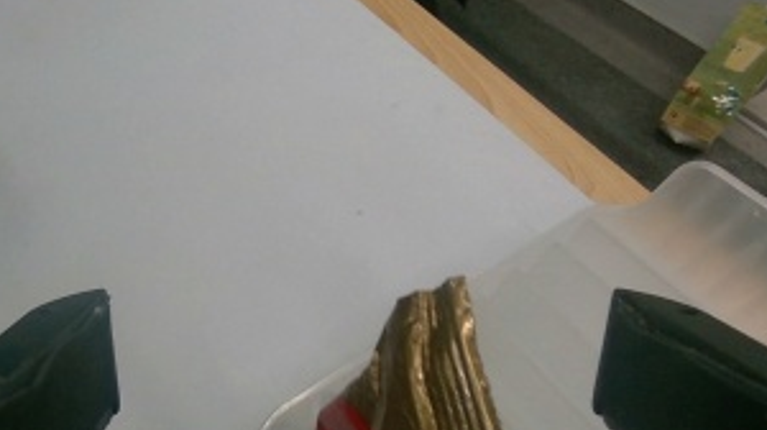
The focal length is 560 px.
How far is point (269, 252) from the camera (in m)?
0.319
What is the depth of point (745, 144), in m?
1.247
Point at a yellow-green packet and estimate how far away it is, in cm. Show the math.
Pixel: (729, 72)
Endpoints: (717, 42), (763, 79)
Span in pixels = sqrt((763 - 717)^2 + (79 - 42)^2) = 59 px
Actual span: about 11.9 cm
Distance = focal length * actual span / span in pixels = 560 * 11.9 / 59 = 112.9 cm
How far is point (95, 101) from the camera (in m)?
0.380
